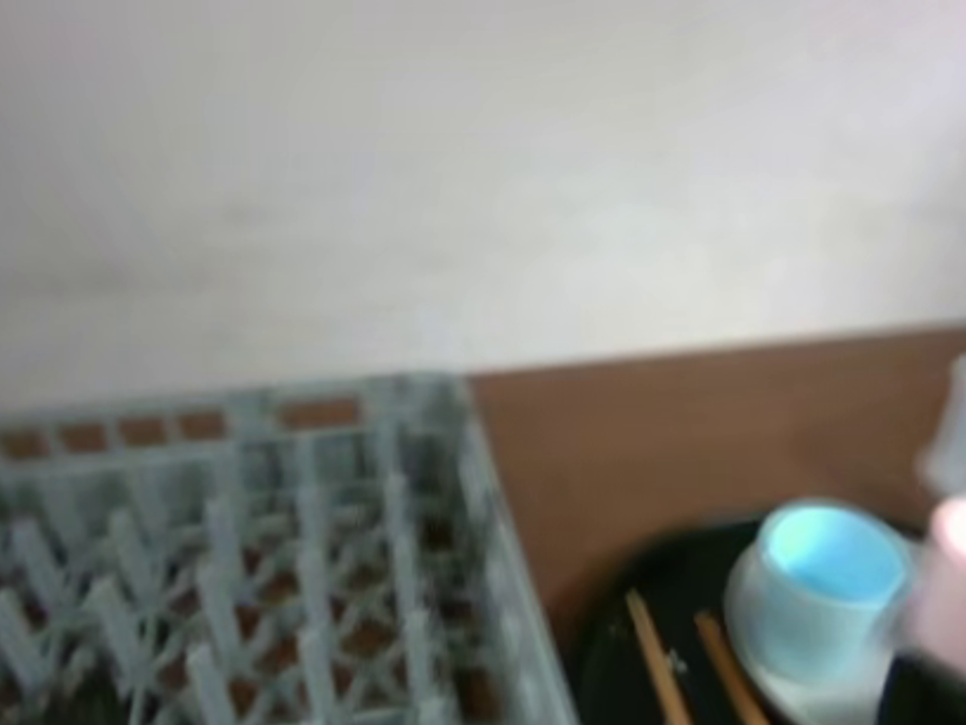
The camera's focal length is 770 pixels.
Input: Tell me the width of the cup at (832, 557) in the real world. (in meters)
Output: 0.074 metres
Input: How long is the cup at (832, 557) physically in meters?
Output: 0.104 metres
